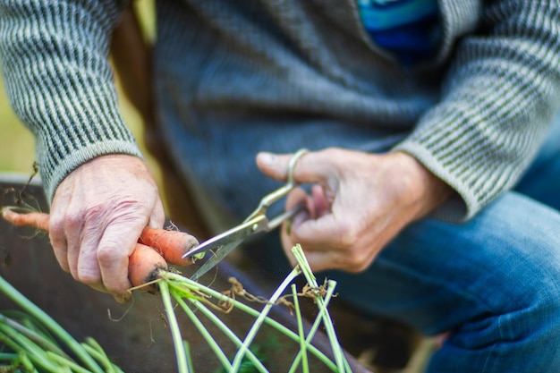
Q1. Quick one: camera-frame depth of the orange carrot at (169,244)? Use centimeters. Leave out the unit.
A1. 61.1

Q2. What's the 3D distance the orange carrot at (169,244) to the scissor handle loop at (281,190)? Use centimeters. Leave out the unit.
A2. 17.7

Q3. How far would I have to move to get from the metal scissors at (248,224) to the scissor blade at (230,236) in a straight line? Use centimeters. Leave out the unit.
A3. 3.3

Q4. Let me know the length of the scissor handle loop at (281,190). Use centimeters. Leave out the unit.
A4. 8.1

